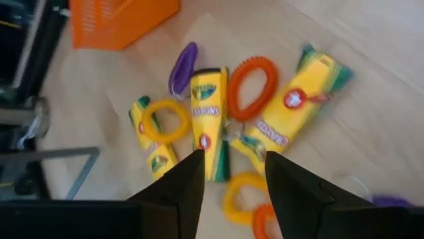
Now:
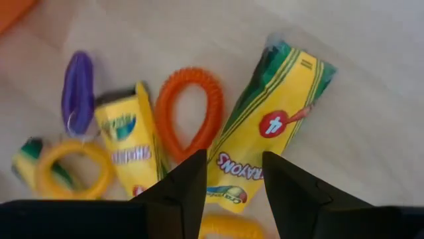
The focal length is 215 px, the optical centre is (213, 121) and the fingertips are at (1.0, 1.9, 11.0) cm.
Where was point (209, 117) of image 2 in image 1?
[264, 93]
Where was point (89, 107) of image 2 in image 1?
[187, 77]
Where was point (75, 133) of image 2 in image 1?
[174, 93]
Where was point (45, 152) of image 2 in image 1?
[150, 105]
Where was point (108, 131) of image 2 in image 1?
[195, 92]
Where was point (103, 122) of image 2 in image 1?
[194, 85]
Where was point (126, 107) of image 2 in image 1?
[211, 79]
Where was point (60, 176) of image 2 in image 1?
[154, 123]
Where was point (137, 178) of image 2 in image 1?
[205, 128]
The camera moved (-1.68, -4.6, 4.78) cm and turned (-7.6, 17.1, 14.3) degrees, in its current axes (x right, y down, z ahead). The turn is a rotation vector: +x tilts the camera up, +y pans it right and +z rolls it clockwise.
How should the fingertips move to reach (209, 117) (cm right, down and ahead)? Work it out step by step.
Match in image 1: (264, 93)
Lens distortion: small
With the camera's turn undone = (264, 93) rotated by (7.6, -17.1, -14.3) degrees = (188, 60)
Disparity in y = 60 - 117 = -57 px
Pixels from centre = 60 - 121 = -61 px
Depth = (focal length × move down - pixels from centre × move ahead) / disparity = (215 × (-4.6) - (-61) × 4.78) / (-57) = (-989 - (-291.58)) / (-57) = -697.42 / (-57) = 12.2 cm
Right of the camera = (x - centre x) × depth / focal length = (209 - 213) × 12.2 / 215 = -0.2 cm
Down from the camera = (y - centre y) × depth / focal length = (117 - 121) × 12.2 / 215 = -0.2 cm
From the fingertips = (right, down, depth) - fingertips = (-0.2, -0.2, 12.2) - (1.0, 1.9, 11.0) = (-1.2, -2.1, 1.2) cm
Between the fingers? no
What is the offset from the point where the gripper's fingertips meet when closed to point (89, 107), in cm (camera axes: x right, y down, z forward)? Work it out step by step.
Match in image 1: (187, 77)
Lens distortion: small
With the camera's turn undone = (187, 77) rotated by (7.6, -17.1, -14.3) degrees = (100, 58)
Disparity in y = 58 - 107 = -49 px
Pixels from centre = 58 - 121 = -63 px
Depth = (focal length × move down - pixels from centre × move ahead) / disparity = (215 × (-4.6) - (-63) × 4.78) / (-49) = (-989 - (-301.14)) / (-49) = -687.86 / (-49) = 14.0 cm
Right of the camera = (x - centre x) × depth / focal length = (89 - 213) × 14.0 / 215 = -8.1 cm
Down from the camera = (y - centre y) × depth / focal length = (107 - 121) × 14.0 / 215 = -0.9 cm
From the fingertips = (right, down, depth) - fingertips = (-8.1, -0.9, 14.0) - (1.0, 1.9, 11.0) = (-9.1, -2.8, 3.0) cm
Between the fingers? no
